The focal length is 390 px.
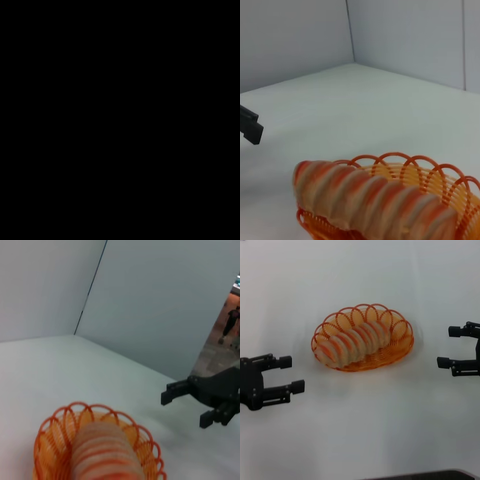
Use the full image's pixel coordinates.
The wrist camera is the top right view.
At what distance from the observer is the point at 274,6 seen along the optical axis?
36.16 inches

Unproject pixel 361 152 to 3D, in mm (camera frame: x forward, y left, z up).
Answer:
(524, -3, -44)

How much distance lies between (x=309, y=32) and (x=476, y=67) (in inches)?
18.55

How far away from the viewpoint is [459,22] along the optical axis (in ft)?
2.15

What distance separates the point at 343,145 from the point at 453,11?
30.4cm

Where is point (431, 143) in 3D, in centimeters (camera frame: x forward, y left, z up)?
(51.6, -9.6, -3.2)

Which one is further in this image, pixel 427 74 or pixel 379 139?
pixel 427 74

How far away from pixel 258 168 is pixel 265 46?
48.2 centimetres

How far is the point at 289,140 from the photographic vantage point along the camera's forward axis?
598 millimetres

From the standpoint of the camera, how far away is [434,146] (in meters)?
0.51

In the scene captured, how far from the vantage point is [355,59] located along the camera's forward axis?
103.5 centimetres

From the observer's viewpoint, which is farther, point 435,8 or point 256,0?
point 256,0

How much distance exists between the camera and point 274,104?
780 mm

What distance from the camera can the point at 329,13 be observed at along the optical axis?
98.7 cm

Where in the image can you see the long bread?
(371, 204)

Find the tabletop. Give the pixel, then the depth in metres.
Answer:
(407, 117), 0.615 metres

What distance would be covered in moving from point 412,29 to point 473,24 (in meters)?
0.17

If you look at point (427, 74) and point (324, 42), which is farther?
point (324, 42)

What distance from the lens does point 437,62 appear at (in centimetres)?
73.8

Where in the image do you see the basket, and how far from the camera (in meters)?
(466, 220), 0.326 meters
